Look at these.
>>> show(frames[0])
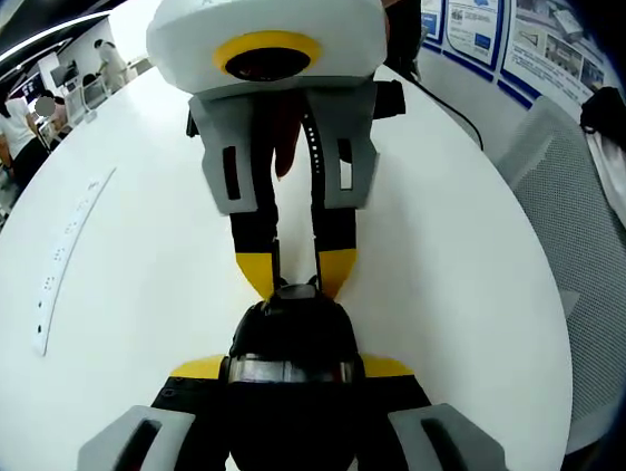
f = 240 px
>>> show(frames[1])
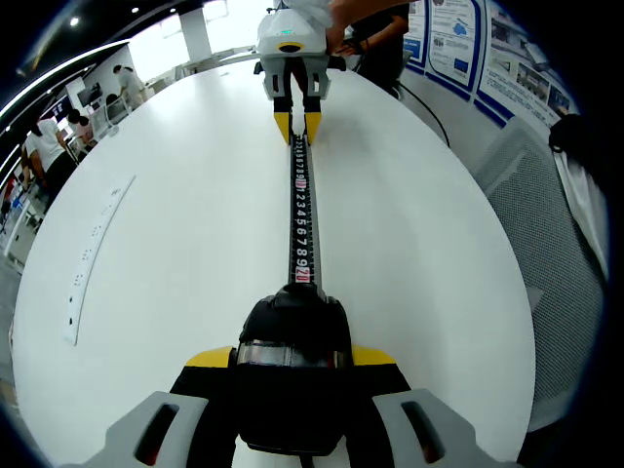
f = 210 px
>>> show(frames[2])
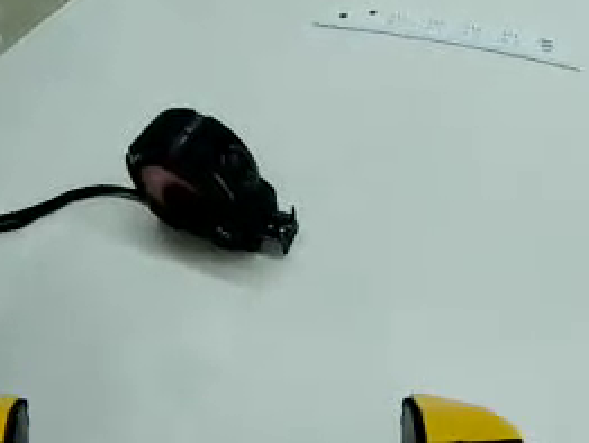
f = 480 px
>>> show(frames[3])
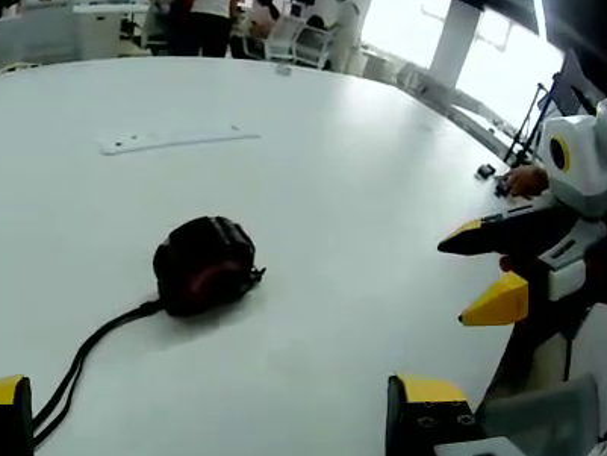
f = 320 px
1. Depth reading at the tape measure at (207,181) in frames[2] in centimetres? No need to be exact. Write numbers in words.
Twenty-seven centimetres.
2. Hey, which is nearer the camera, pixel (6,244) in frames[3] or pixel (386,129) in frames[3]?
Pixel (6,244) in frames[3].
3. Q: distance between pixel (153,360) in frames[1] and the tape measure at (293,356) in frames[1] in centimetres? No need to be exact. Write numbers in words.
Fifteen centimetres.
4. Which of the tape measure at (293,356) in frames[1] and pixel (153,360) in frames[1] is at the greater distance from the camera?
Pixel (153,360) in frames[1].
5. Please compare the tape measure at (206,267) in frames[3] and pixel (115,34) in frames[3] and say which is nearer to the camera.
The tape measure at (206,267) in frames[3].
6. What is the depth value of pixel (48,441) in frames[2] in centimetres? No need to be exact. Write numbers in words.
Twenty-four centimetres.
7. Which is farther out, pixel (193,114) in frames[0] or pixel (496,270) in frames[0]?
Pixel (496,270) in frames[0].
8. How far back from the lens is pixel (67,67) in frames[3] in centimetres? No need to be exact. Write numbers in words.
Sixty-four centimetres.
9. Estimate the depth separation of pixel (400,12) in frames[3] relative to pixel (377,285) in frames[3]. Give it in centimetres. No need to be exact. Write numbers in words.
Four hundred forty centimetres.
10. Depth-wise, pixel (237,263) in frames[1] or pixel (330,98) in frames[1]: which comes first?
Pixel (237,263) in frames[1].
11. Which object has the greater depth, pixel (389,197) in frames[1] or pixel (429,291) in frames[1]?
Pixel (389,197) in frames[1].
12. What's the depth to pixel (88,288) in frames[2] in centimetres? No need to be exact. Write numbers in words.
Thirty-one centimetres.
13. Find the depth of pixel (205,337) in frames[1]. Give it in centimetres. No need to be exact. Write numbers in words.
Fourteen centimetres.
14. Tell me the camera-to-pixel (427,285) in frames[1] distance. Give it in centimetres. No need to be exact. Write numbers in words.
Fifteen centimetres.
